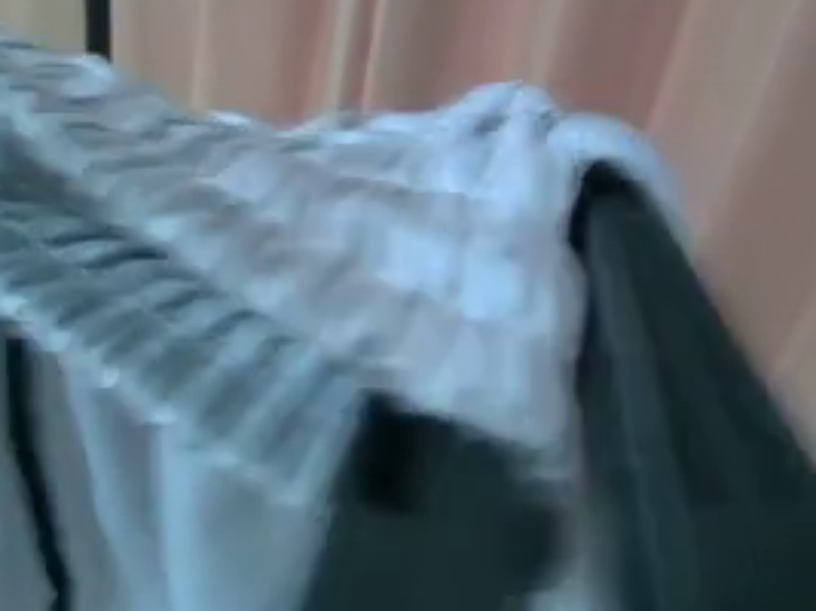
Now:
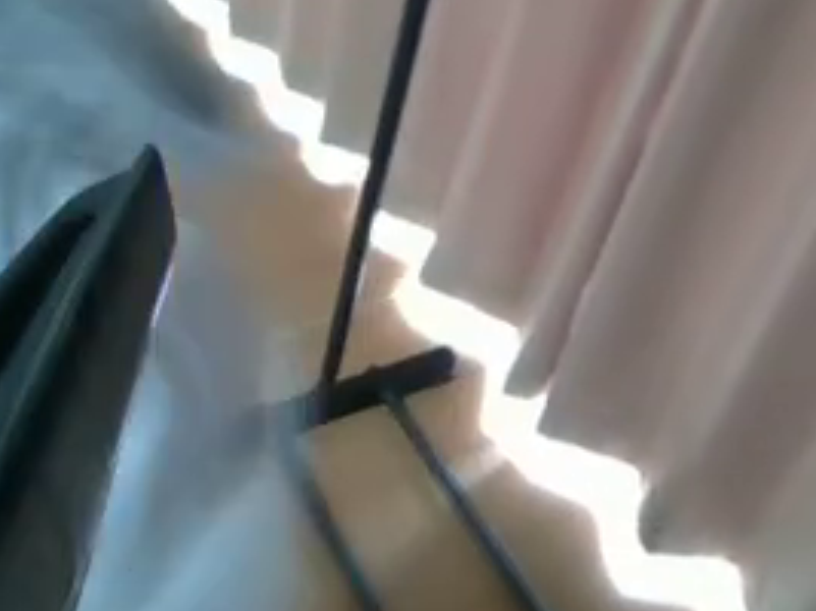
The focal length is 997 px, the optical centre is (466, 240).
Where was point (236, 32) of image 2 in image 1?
out of view
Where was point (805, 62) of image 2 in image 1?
[470, 27]
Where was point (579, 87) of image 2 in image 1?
[271, 79]
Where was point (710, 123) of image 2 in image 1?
[400, 95]
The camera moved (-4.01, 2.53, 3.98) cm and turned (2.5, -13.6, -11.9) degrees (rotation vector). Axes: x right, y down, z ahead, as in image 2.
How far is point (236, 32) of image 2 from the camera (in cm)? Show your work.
Match in image 1: out of view, so can't triangulate
Depth ≈ 157.8 cm
